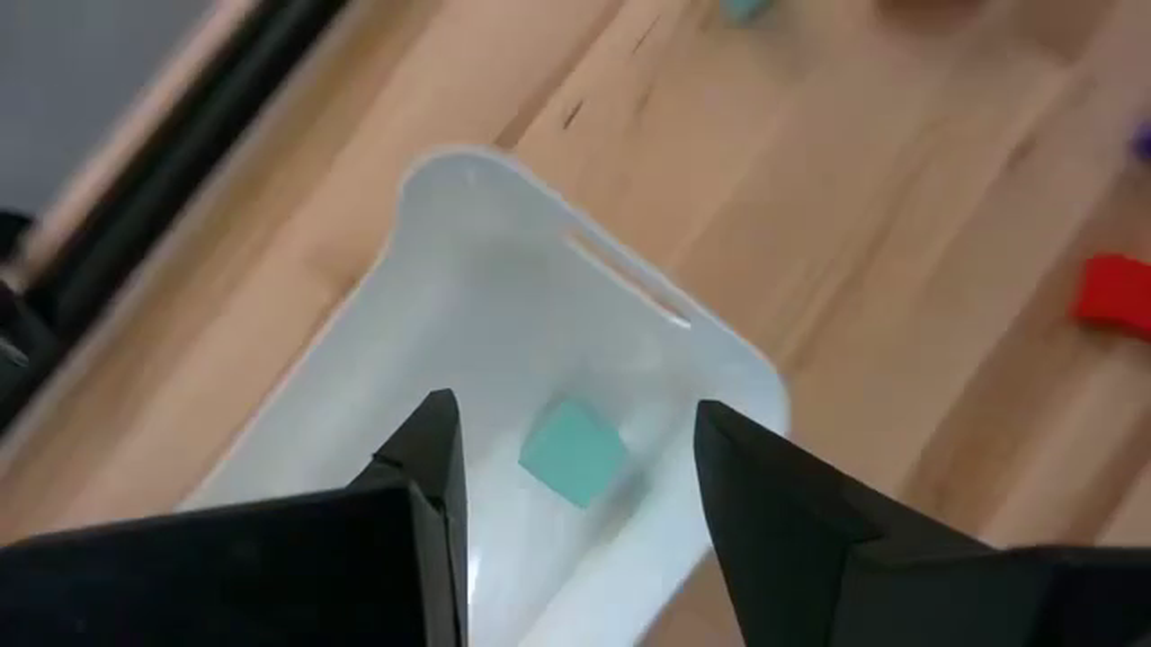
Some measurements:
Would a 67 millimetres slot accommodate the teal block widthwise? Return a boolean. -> True
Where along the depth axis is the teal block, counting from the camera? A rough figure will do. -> 233 millimetres.
